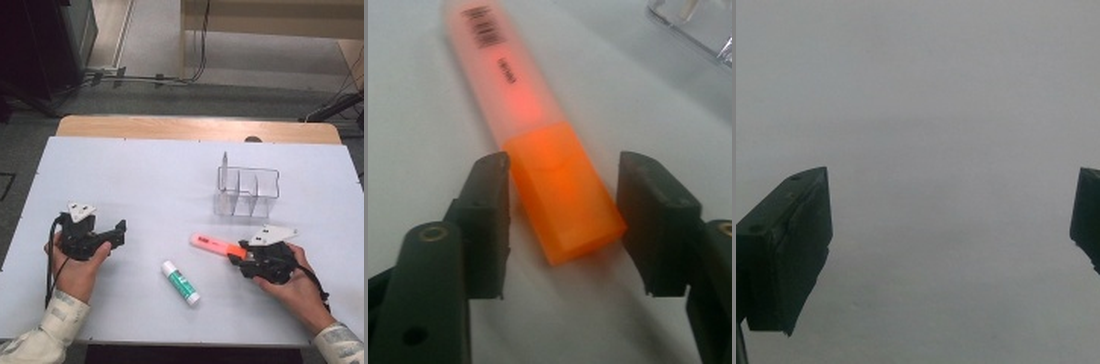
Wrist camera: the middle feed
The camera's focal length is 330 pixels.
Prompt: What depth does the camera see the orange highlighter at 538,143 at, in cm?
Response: approximately 9.7cm

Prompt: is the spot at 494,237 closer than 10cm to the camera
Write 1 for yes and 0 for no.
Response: 1

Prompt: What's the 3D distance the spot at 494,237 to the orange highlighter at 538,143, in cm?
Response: approximately 3.6cm

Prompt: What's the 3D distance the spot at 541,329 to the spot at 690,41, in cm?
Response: approximately 13.1cm

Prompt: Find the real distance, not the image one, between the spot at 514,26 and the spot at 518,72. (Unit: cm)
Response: approximately 4.4cm

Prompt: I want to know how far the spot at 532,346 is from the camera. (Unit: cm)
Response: approximately 9.1cm

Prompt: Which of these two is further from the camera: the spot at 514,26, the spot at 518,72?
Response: the spot at 514,26

